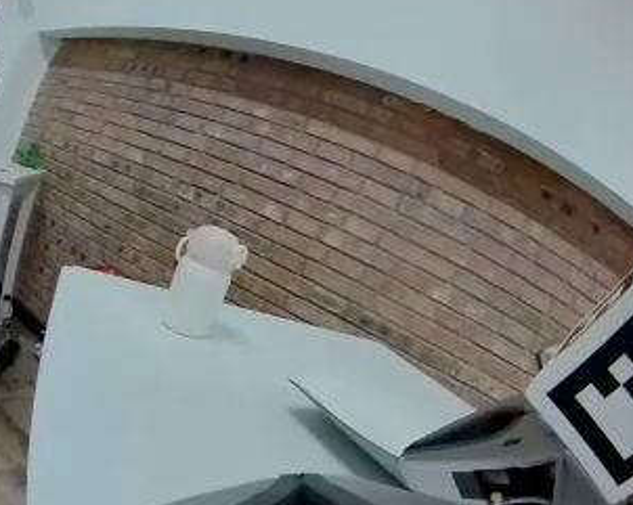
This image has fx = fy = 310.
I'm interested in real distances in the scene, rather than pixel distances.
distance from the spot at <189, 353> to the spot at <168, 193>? About 36.0 inches
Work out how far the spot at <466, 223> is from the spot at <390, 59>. About 19.8 inches
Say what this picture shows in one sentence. A gripper's camera looks over a white table holding a pale container with a pinkish top, with a brick wall behind it.
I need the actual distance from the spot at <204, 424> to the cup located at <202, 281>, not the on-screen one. About 6.9 inches
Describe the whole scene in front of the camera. A white table stands in front of a brick wall, with a pale bottle-like container with a pinkish top and a handle on it. Part of a gripper reaches in from the bottom, and a panel with a black and white square pattern is at the right edge. On the far left there is a white piece of furniture with something green on it.
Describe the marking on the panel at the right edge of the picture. It has a blocky black and white pattern made of squares, like a printed marker.
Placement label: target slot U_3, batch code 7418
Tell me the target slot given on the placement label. The target slot is U_3.
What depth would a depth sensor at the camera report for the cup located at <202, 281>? About 14.0 inches
